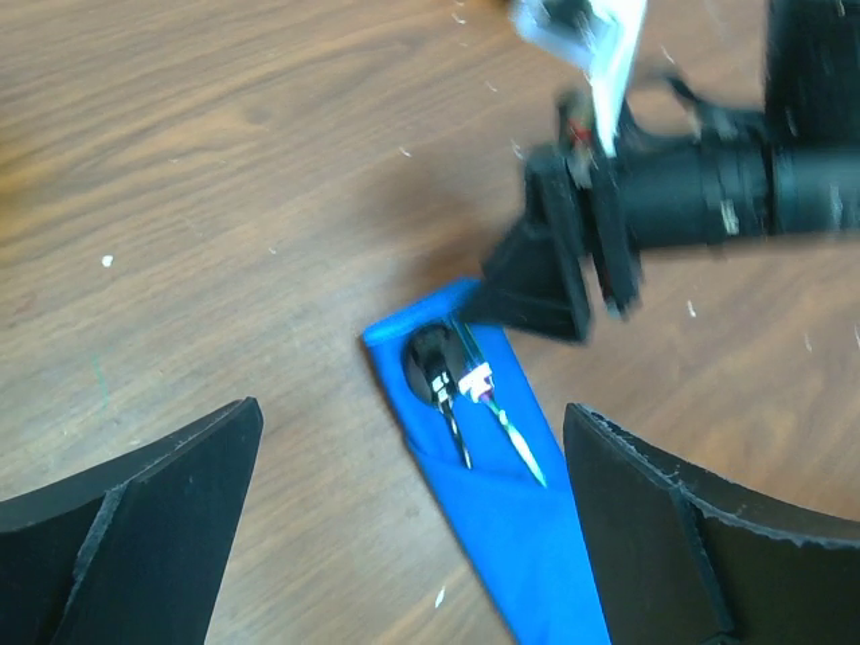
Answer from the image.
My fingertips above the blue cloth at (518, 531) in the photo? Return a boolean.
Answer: true
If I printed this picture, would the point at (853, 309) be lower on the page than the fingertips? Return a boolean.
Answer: false
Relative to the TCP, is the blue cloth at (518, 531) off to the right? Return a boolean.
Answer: true
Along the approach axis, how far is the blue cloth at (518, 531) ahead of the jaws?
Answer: 37 mm
